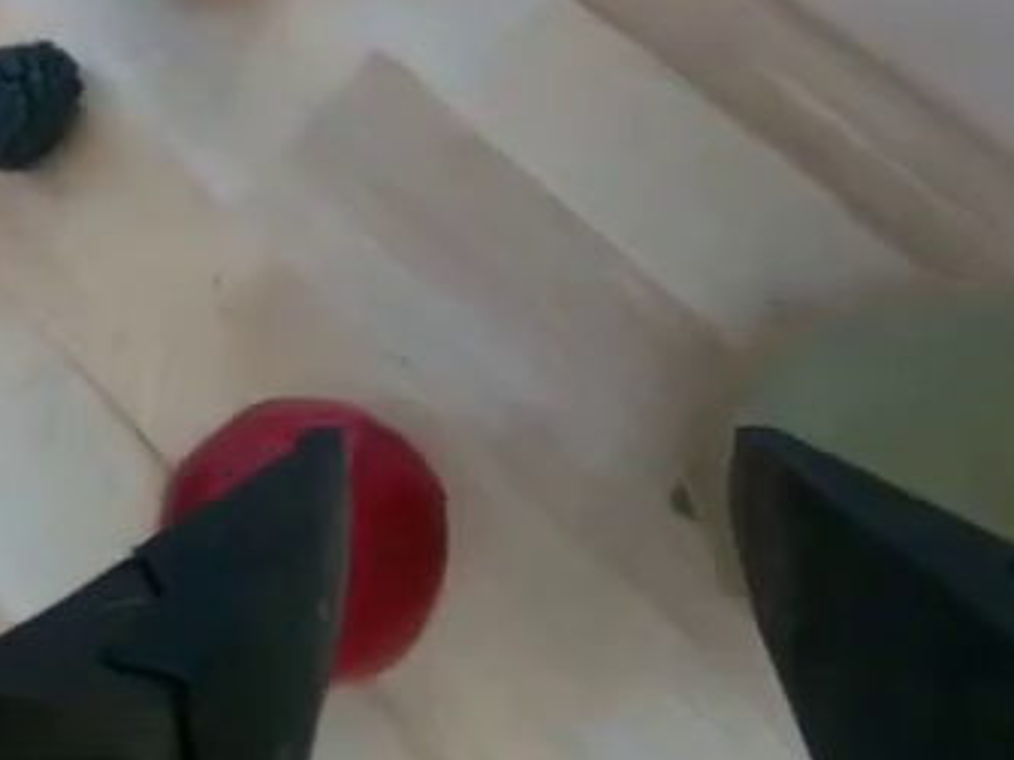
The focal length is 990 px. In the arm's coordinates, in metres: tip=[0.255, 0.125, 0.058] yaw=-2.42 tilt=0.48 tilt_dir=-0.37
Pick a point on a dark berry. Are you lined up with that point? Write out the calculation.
Dark berry: pixel (7, 91)
Spot straight below the gripper: (618, 440)
Gap right in the picture ≈ -0.113 m
Gap up in the picture ≈ 0.065 m
Picture right, in the arm's axes = (cos(yaw), sin(yaw)) = (cos(-2.42), sin(-2.42)) = (-0.751, -0.661)
Picture up, in the arm's axes = (-sin(yaw), cos(yaw)) = (0.661, -0.751)
Move = gap right × picture right + gap up × picture up = -0.113 × (-0.751, -0.661) + 0.065 × (0.661, -0.751) = (0.128, 0.026) m
Goal = tip + move = (0.255, 0.125) + (0.128, 0.026) = (0.383, 0.151) m
Distance to move = √(0.128² + 0.026²) = 0.131 m
Lined up (within 0.02 m)? 0.131 ≥ 0.02, so no
